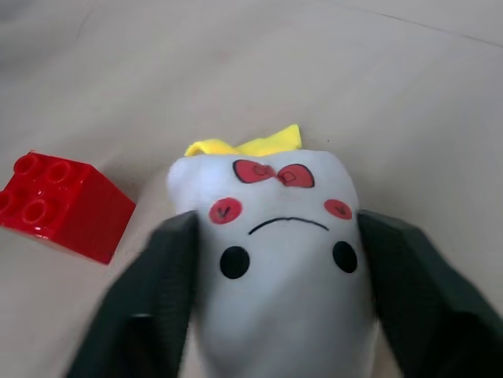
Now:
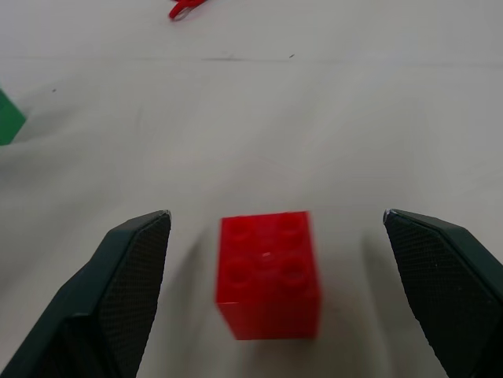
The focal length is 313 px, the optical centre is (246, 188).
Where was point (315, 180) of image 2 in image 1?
[173, 136]
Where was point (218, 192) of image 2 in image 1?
[94, 124]
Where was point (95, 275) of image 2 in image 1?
on the gripper
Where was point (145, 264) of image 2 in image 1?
on the gripper
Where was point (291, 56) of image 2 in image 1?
out of view
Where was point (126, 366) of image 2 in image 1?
on the gripper
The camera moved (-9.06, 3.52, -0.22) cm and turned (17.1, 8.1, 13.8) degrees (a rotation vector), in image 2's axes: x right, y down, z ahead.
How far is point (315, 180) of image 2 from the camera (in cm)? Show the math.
Match in image 1: (173, 136)
Lens distortion: small
Corrected for the turn = (173, 136) rotated by (-17.1, -8.1, -13.8) degrees = (125, 255)
Disparity in x = 125 - 315 = -190 px
Pixels from centre = 125 - 246 = -121 px
Depth = (focal length * move right - pixels from centre * move ahead) / disparity = (313 * (-9.06) - (-121) * (-0.22)) / (-190) = (-2835.78 - 26.62) / (-190) = -2862.4 / (-190) = 15.1 cm
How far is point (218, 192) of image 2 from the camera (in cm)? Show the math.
Match in image 1: (94, 124)
Lens distortion: small
Corrected for the turn = (94, 124) rotated by (-17.1, -8.1, -13.8) degrees = (34, 263)
Disparity in x = 34 - 218 = -184 px
Pixels from centre = 34 - 246 = -212 px
Depth = (focal length * move right - pixels from centre * move ahead) / disparity = (313 * (-9.06) - (-212) * (-0.22)) / (-184) = (-2835.78 - 46.64) / (-184) = -2882.42 / (-184) = 15.7 cm
